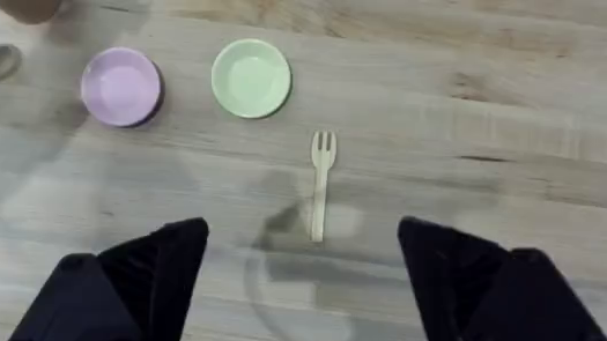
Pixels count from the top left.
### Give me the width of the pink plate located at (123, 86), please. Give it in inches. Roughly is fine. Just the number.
3

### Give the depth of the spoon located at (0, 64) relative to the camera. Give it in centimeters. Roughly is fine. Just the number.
44

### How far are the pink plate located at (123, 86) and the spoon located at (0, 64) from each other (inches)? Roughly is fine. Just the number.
5

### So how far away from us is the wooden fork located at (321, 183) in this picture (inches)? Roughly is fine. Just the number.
17

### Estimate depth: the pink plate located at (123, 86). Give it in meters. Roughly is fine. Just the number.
0.43

